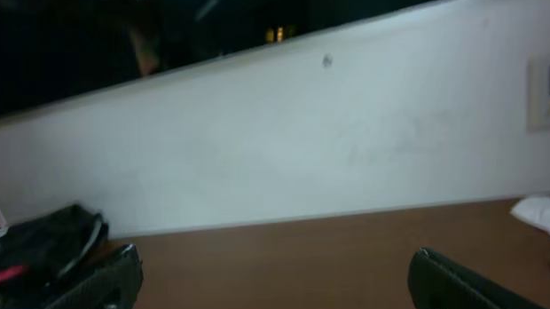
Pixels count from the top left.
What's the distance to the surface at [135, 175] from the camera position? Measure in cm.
~74.1 centimeters

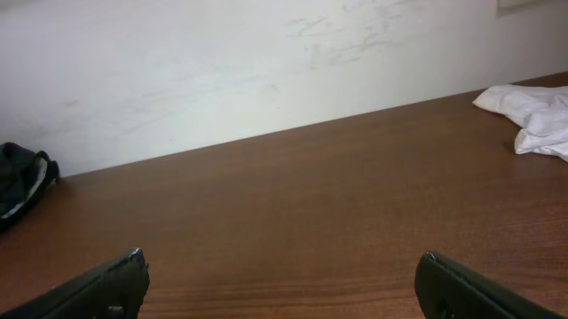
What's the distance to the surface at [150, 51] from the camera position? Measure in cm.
~57.5 centimeters

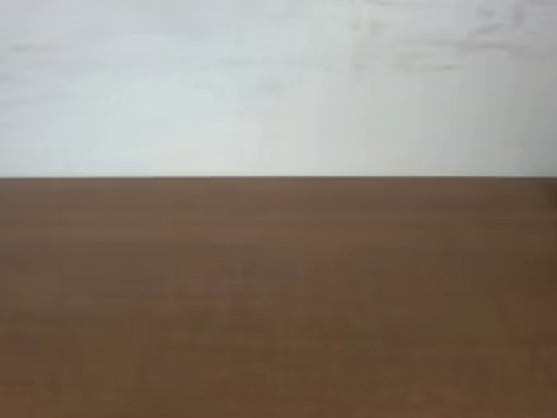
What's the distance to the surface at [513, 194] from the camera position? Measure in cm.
~58.1 centimeters

